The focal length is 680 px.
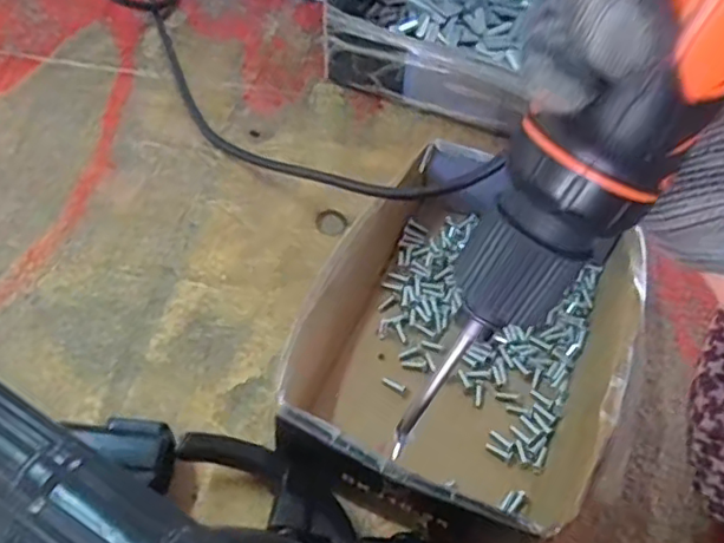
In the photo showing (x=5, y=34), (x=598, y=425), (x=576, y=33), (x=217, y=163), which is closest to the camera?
(x=576, y=33)

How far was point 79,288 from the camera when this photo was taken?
1.274ft

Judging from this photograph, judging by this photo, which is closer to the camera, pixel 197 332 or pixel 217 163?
pixel 197 332

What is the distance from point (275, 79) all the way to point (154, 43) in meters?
0.10

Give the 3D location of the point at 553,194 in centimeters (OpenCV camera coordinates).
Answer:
(4.8, -1.9, 16.9)

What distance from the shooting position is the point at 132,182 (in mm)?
440

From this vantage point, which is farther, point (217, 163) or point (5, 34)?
point (5, 34)

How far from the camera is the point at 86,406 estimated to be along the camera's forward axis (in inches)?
13.51

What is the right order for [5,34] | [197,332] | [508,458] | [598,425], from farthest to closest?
[5,34] > [197,332] > [508,458] > [598,425]

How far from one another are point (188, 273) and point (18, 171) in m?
0.14

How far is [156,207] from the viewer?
0.43 meters

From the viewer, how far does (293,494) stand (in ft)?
0.97

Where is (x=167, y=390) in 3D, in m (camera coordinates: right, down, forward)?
(-0.100, 0.061, 0.352)

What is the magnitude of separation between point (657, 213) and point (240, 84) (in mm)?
383

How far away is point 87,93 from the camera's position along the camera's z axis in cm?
48.8

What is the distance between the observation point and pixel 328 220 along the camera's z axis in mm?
430

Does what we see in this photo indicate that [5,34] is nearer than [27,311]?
No

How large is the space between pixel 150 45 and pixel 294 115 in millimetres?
140

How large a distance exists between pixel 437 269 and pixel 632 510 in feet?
0.53

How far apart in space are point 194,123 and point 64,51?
5.30 inches

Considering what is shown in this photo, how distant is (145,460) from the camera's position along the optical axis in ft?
0.97

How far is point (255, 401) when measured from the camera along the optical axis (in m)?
0.35

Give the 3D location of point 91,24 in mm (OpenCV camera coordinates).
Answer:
(-212, -194, 534)
